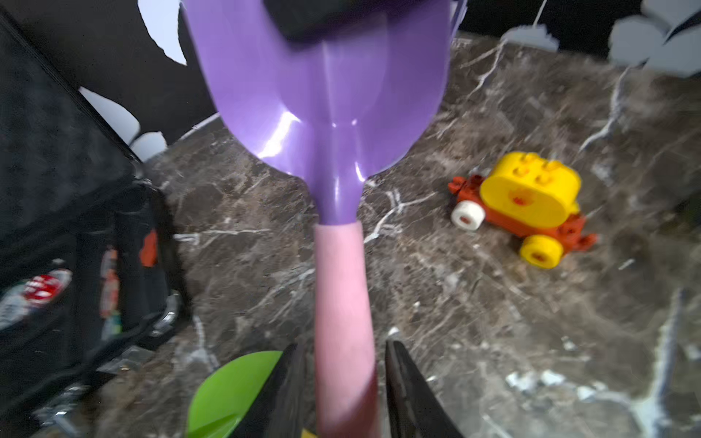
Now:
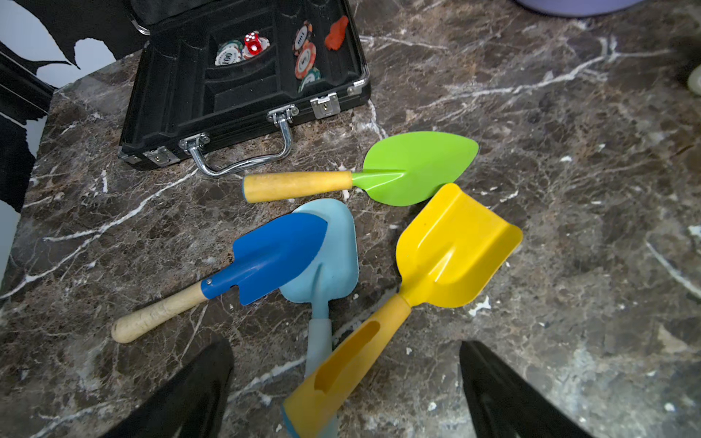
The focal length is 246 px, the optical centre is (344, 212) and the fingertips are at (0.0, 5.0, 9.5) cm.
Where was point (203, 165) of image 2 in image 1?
out of view
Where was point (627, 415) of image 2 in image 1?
out of view
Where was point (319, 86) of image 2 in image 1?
[110, 345]
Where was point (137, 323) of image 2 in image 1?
out of view
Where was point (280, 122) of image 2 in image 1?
[55, 416]
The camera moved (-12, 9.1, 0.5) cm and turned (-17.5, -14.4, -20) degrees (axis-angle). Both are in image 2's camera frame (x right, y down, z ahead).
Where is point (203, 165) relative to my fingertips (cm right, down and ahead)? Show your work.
Match in image 1: out of view, so can't triangulate
Estimated depth ≈ 27.1 cm
Right of the camera ≈ -15.5 cm
Down from the camera ≈ -4.8 cm
Offset = (right, down, depth) − fingertips = (-15.5, -4.8, 27.1) − (0.0, 5.0, 9.5) = (-15.5, -9.8, 17.6) cm
Is that point where the fingertips would close? no
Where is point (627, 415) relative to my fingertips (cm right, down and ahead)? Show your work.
Match in image 1: out of view, so can't triangulate
Estimated depth ≈ 14.8 cm
Right of the camera ≈ 17.1 cm
Down from the camera ≈ 11.5 cm
Offset = (right, down, depth) − fingertips = (17.1, 11.5, 14.8) − (0.0, 5.0, 9.5) = (17.1, 6.5, 5.3) cm
Is that point where the fingertips would close? no
